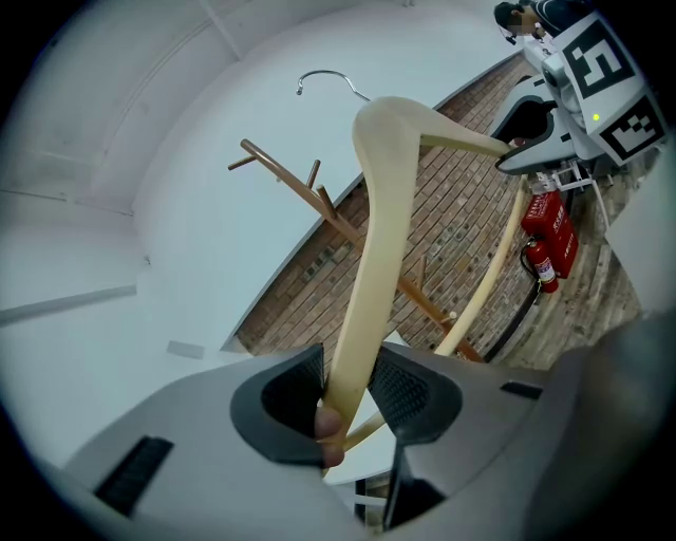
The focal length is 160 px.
(1) Say which is more distant from the camera: pixel [393, 324] or pixel [381, 319].
Solution: Pixel [393, 324].
(2) how far is it pixel [381, 319] to pixel [206, 189]
In inches, please.
Solution: approx 43.6 in
(3) What is the distance between the camera and pixel [206, 189] (inches)?
Solution: Depth: 27.5 in.
